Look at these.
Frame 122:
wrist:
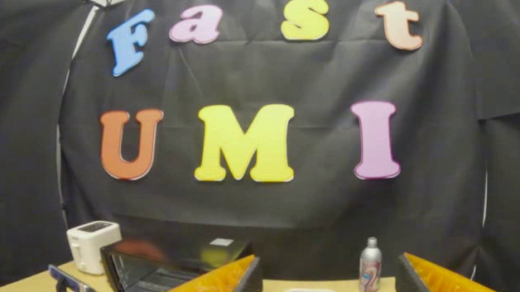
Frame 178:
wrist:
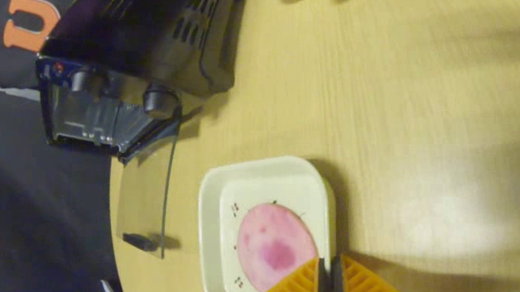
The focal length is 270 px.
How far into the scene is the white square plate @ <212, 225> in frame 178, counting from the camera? It's about 23.1 cm away.
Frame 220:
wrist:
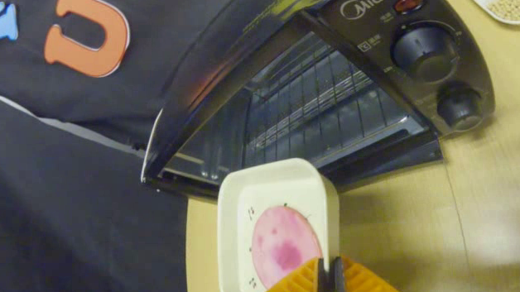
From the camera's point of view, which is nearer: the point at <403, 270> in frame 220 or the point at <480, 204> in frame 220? The point at <480, 204> in frame 220 is closer to the camera.
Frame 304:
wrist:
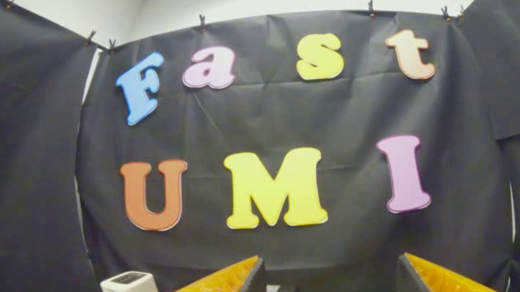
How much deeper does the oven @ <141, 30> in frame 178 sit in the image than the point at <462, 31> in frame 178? Around 10.4 cm deeper.
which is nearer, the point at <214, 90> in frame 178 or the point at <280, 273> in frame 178 The point at <280, 273> in frame 178, I think.
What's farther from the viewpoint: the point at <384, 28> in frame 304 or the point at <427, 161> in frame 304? The point at <384, 28> in frame 304 lies farther out.
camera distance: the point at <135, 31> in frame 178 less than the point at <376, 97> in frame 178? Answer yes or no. No.
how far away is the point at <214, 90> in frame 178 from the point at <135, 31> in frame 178 Somewhere around 10.9 cm.
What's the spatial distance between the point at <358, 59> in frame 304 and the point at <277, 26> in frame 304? Around 40.8 cm, point to point.
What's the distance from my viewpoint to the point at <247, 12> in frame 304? About 123.4 cm from the camera.
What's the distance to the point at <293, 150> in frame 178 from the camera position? The depth is 19.2 cm.
